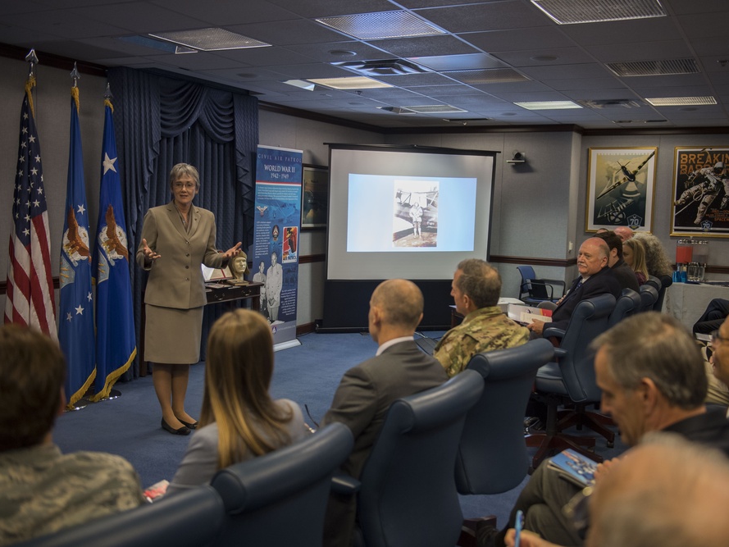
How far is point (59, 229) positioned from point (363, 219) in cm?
375

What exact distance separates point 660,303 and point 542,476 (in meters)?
4.67

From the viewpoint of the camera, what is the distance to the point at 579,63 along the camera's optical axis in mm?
4987

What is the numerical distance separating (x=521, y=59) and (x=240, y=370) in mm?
3832

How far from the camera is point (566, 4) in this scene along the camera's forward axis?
3.59m

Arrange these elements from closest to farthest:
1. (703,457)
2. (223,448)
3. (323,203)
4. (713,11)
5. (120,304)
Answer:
(703,457), (223,448), (713,11), (120,304), (323,203)

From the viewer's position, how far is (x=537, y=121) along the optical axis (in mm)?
8724

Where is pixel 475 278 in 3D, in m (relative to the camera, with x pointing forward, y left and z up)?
(3.13, -0.50, -0.02)

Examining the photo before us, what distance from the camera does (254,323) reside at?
1.89m

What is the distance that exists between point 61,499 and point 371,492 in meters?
1.08

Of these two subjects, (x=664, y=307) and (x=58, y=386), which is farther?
(x=664, y=307)

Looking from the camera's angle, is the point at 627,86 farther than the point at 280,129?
No

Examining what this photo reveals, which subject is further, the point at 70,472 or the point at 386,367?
the point at 386,367

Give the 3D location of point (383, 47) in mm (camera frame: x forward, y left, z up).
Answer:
(4702, -128, 1526)

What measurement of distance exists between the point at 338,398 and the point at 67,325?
135 inches

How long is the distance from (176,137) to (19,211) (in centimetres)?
181

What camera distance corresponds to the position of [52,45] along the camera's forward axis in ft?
16.0

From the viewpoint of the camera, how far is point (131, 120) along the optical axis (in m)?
5.64

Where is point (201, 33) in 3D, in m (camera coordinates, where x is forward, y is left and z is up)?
(4.56, 1.07, 1.57)

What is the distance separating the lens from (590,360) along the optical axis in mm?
4302

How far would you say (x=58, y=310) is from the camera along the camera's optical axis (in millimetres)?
5382

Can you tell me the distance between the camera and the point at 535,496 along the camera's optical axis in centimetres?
207

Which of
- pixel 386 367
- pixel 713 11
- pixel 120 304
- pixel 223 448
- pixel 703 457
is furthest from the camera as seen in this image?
pixel 120 304
